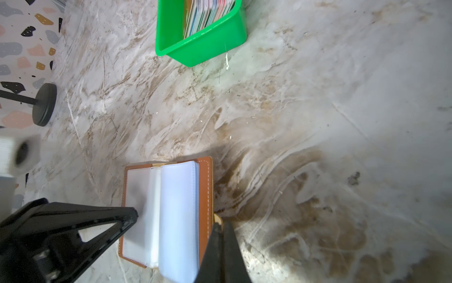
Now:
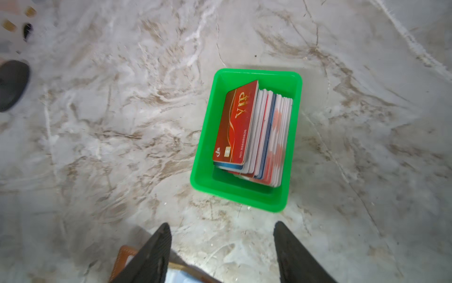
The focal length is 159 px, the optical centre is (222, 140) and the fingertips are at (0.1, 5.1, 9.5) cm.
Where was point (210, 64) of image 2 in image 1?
out of view
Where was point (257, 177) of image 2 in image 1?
[213, 7]
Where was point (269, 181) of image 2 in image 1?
[224, 2]
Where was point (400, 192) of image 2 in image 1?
out of view
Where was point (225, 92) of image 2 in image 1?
out of view
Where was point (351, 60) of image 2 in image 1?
out of view
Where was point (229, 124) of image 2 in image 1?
out of view
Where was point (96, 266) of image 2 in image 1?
[116, 193]
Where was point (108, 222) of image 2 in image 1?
[119, 155]
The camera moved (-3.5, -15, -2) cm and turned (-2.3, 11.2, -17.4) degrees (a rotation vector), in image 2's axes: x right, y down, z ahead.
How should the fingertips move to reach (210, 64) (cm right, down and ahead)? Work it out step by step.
Same point in image 1: out of view, so can't triangulate
Depth by eye ≈ 24.2 cm
Right of the camera ≈ -1.8 cm
Down from the camera ≈ -10.9 cm
From the fingertips = (right, down, depth) − fingertips = (-1.8, -10.9, 24.2) − (0.1, 5.1, 9.5) = (-1.9, -16.0, 14.7) cm
Between the fingers? no
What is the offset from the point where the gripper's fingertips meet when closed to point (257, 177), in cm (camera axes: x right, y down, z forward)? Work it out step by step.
Same point in image 1: (213, 7)
Lens distortion: small
Without the rotation = (213, 7) rotated by (2.3, -11.2, 17.4) degrees = (224, -6)
Parallax in y = -6 − 177 = -183 px
Pixels from centre = -6 − 140 = -146 px
Depth = (focal length × move down − pixels from centre × move ahead) ÷ parallax = (159 × (-15) − (-146) × (-2)) ÷ (-183) = (-2385 − 292) ÷ (-183) = -2677 ÷ (-183) = 14.6 cm
Right of the camera ≈ 3.2 cm
Down from the camera ≈ 3.1 cm
From the fingertips = (right, down, depth) − fingertips = (3.2, 3.1, 14.6) − (0.1, 5.1, 9.5) = (3.1, -2.0, 5.1) cm
Between the fingers? no
